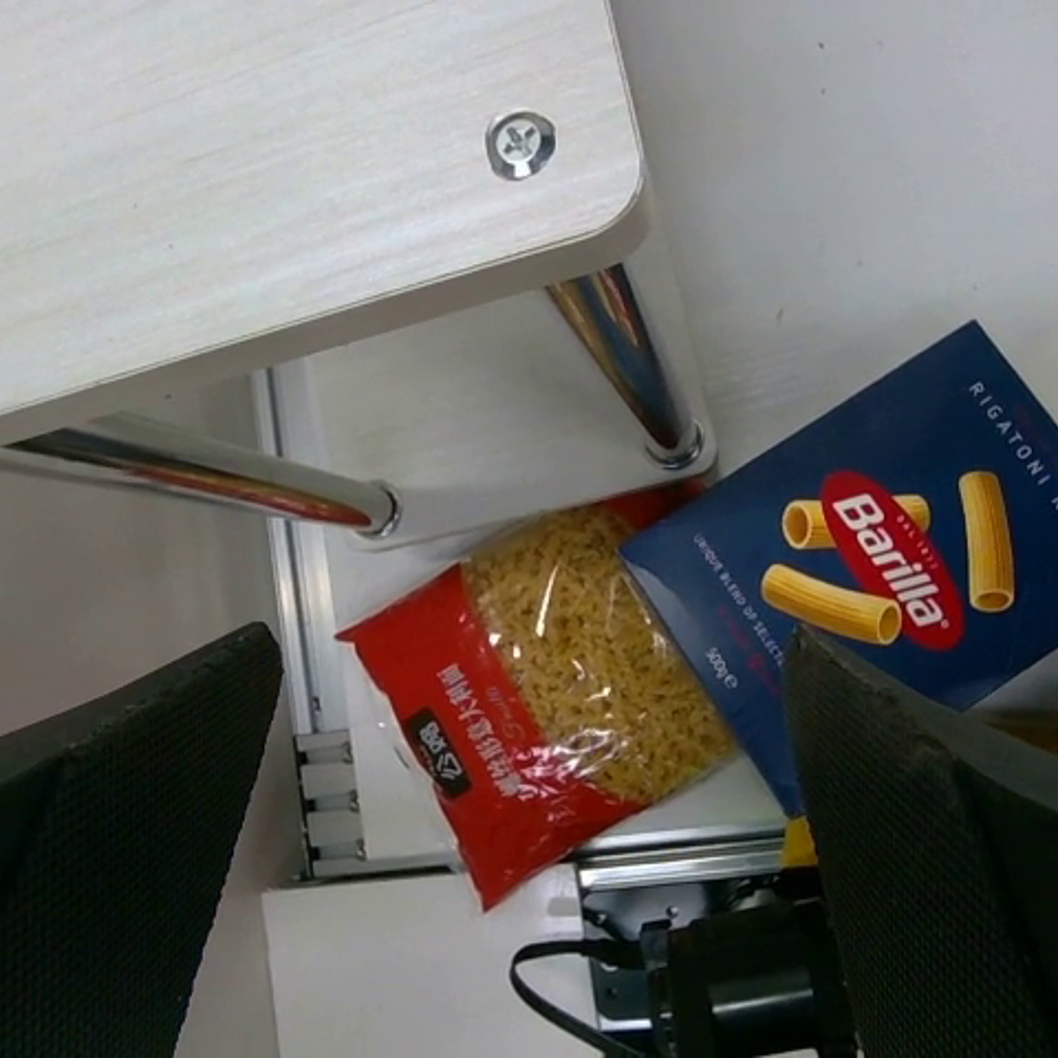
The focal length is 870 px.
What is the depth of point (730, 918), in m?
0.353
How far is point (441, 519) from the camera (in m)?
0.443
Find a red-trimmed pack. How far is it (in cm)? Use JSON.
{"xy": [552, 710], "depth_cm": 44.6}
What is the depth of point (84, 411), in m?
0.171
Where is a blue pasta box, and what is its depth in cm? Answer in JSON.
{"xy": [929, 523], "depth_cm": 37.1}
